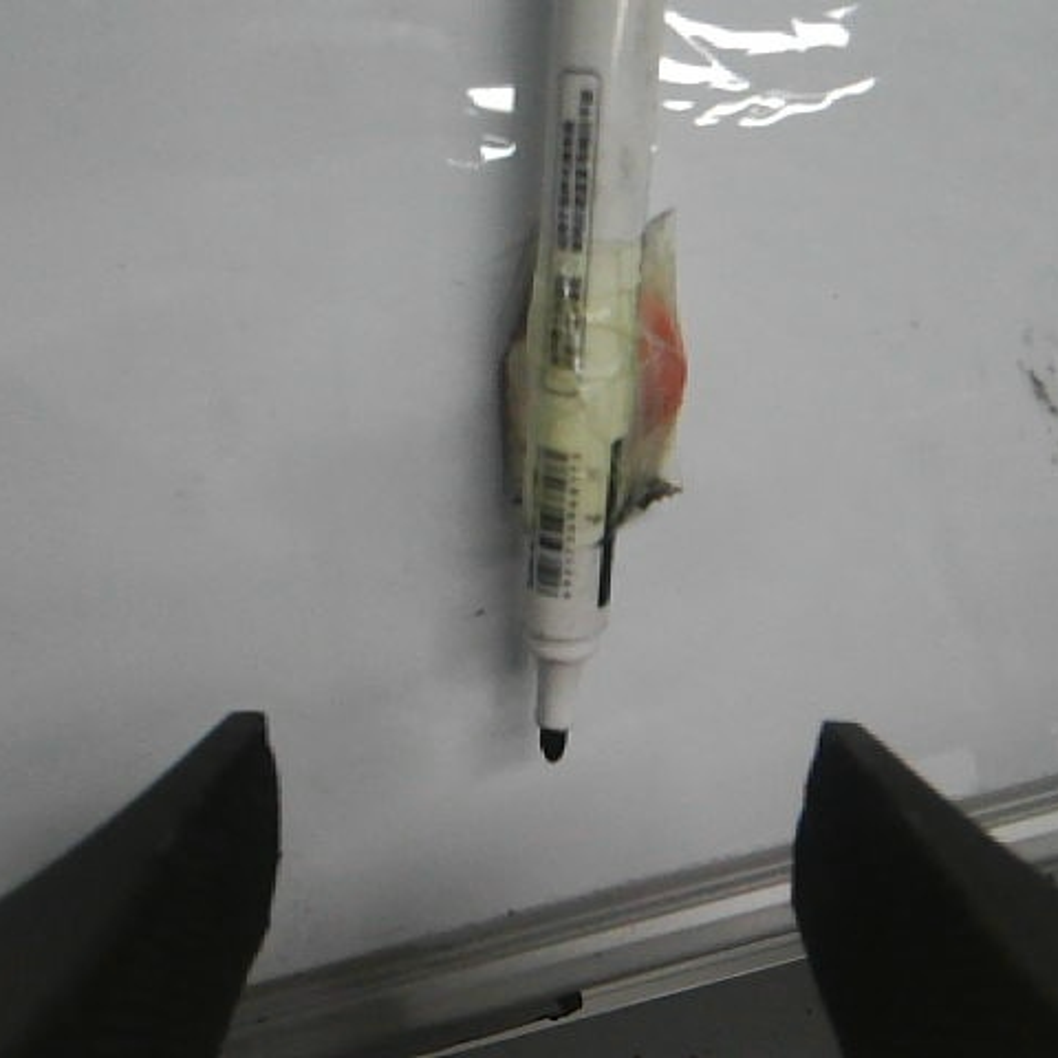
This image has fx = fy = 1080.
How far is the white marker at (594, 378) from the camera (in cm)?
16.1
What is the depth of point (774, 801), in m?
0.22
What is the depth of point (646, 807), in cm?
21.2
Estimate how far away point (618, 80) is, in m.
0.14
